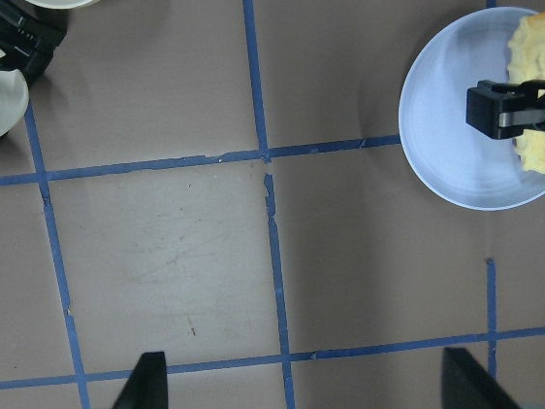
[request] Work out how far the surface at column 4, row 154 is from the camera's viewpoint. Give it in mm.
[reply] Depth: 476 mm.
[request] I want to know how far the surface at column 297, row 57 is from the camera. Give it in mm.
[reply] Close to 461 mm.
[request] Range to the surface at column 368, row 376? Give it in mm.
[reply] Maybe 538 mm.
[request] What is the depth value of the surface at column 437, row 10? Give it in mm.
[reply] 454 mm or so.
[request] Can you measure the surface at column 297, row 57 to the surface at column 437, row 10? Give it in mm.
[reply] Roughly 150 mm.
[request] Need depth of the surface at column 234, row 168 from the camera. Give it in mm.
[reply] It's roughly 483 mm from the lens.
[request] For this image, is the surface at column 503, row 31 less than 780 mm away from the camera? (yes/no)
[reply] Yes
